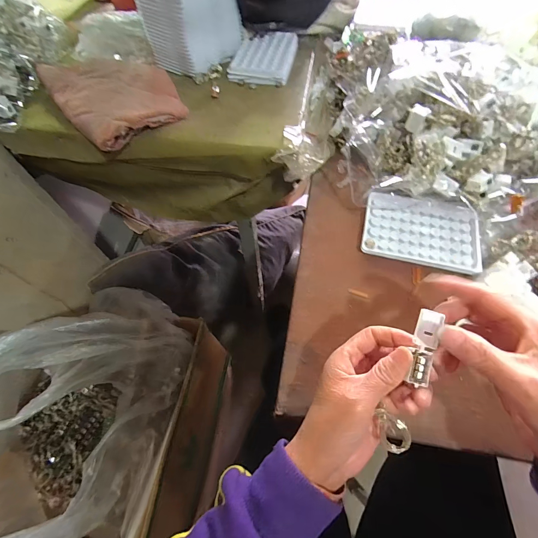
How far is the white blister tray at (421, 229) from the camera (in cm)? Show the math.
Edges: (364, 220), (480, 244)
True span ≈ 14.4 cm
Span in pixels = √((480 − 364)² + (244 − 220)²) = 118 px
Focal length ≈ 310 px
Distance from the camera = focal length × true span ÷ span in pixels = 310 × 14.4 ÷ 118 = 37.8 cm
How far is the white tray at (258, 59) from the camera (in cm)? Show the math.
Edges: (231, 59), (294, 59)
True span ≈ 10.4 cm
Span in pixels = 294 − 231 = 63 px
Distance from the camera = focal length × true span ÷ span in pixels = 310 × 10.4 ÷ 63 = 51.2 cm
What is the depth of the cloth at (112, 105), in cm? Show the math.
Edges: (36, 67), (188, 113)
True span ≈ 23.4 cm
Span in pixels = √((188 − 36)² + (113 − 67)²) = 159 px
Distance from the camera = focal length × true span ÷ span in pixels = 310 × 23.4 ÷ 159 = 45.6 cm
